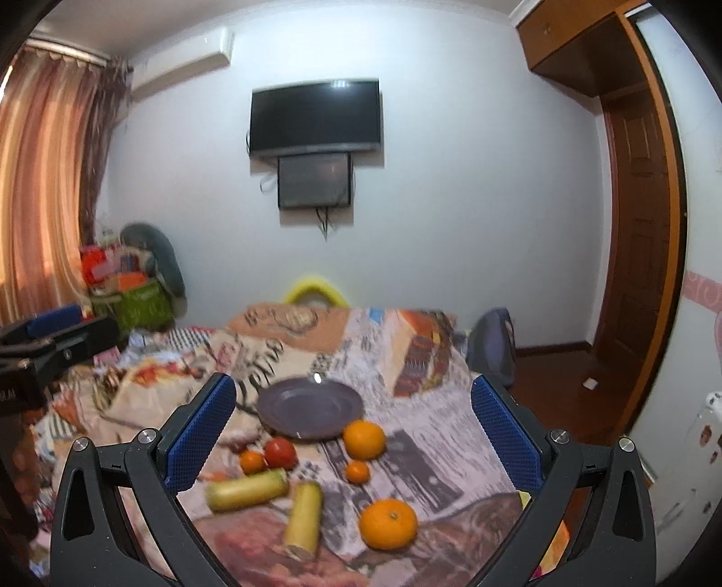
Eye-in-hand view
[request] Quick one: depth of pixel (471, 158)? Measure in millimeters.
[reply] 1350 millimeters.
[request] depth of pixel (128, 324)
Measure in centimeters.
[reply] 122.2 centimeters.
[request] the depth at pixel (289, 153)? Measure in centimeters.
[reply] 133.5 centimeters.
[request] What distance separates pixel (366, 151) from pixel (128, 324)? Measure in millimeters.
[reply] 1672 millimeters.
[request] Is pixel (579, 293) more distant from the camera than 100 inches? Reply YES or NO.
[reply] NO.
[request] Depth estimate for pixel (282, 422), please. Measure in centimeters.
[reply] 42.9 centimeters.
